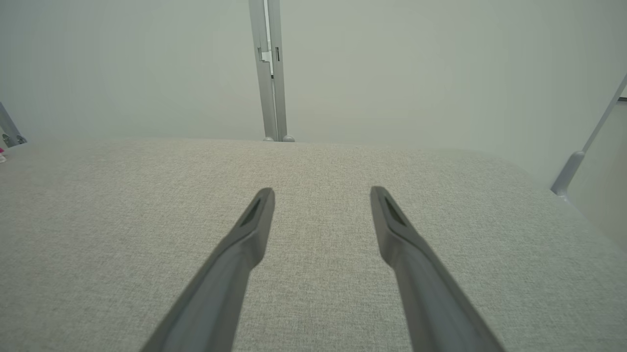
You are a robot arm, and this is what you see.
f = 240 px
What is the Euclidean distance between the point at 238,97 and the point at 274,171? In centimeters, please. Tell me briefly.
A string stretched from the point at 238,97 to the point at 274,171 would measure 48.1cm.
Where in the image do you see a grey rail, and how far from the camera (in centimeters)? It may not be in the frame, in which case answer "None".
569,171, 77.9cm
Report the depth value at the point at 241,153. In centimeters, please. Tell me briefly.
Looking through the camera, the point at 241,153 is about 41.3cm away.
